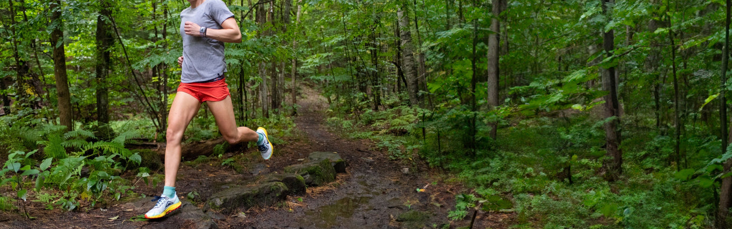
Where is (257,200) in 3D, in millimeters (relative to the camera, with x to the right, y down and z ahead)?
(-1220, 969, 4260)

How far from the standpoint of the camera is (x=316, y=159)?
20.0ft

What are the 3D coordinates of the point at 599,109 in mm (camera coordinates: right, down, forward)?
(7817, -154, 12793)

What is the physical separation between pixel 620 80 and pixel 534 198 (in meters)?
9.22

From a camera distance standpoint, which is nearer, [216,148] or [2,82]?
[216,148]

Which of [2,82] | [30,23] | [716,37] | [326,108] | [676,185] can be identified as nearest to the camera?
[716,37]

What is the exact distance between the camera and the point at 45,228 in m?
2.99

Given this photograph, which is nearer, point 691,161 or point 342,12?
point 691,161

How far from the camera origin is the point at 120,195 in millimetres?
3932

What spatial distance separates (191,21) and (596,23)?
15.7ft

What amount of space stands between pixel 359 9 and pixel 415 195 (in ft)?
19.1

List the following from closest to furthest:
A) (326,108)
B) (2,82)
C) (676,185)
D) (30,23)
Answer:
(676,185)
(30,23)
(2,82)
(326,108)

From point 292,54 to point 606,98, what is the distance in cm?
539

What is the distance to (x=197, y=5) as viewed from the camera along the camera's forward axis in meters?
3.44

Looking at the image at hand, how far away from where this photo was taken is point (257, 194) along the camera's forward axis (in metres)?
4.29

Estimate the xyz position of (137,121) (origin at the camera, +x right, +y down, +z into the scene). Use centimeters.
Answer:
(-754, 22, 1249)

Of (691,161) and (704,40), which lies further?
(691,161)

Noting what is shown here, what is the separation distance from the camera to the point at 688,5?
5.54 meters

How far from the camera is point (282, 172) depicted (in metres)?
5.41

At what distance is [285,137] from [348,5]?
10.5 feet

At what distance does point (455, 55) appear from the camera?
698 cm

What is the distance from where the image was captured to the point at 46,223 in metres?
3.08

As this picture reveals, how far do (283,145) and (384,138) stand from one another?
240cm
